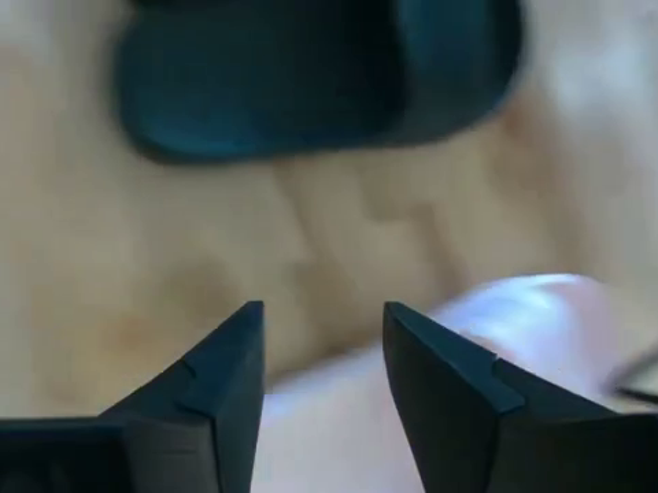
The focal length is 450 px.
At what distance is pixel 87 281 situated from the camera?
19.8cm

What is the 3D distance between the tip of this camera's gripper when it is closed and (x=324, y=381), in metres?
0.119

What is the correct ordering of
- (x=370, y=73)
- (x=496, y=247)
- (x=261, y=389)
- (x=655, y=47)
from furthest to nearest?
(x=655, y=47) → (x=496, y=247) → (x=370, y=73) → (x=261, y=389)

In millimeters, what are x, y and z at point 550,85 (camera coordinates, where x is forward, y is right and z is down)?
(319, 152, -111)

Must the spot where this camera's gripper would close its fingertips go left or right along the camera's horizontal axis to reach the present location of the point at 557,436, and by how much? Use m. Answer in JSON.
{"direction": "right", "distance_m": 0.024}

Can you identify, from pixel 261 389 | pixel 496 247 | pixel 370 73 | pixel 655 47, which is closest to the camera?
pixel 261 389

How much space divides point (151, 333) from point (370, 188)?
0.142 metres

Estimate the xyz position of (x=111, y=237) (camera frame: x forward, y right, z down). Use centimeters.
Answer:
(20.4, -10.3, -0.4)

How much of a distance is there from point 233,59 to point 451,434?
186 millimetres

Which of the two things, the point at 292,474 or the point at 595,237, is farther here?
the point at 595,237

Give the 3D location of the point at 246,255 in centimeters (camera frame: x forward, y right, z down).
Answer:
(22.9, -4.3, 0.5)

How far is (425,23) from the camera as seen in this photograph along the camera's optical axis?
20.6cm

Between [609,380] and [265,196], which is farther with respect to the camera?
[609,380]

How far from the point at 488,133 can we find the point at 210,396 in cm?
27.9

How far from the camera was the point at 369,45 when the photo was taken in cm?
23.1

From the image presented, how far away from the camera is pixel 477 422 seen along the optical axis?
67 mm

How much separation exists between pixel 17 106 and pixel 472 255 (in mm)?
259

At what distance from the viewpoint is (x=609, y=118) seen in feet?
1.112

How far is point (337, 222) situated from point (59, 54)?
0.161m

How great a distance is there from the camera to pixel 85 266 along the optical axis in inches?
7.81

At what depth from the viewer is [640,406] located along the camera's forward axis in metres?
0.330

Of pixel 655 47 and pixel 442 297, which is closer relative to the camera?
pixel 442 297

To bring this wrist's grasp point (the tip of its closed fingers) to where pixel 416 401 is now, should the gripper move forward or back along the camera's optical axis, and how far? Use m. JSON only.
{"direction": "back", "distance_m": 0.021}

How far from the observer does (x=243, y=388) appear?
0.071m

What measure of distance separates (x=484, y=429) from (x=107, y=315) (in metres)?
0.185

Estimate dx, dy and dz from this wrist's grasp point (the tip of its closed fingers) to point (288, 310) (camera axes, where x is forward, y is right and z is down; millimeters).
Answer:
(127, -23, 15)

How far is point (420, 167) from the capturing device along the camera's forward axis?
274 millimetres
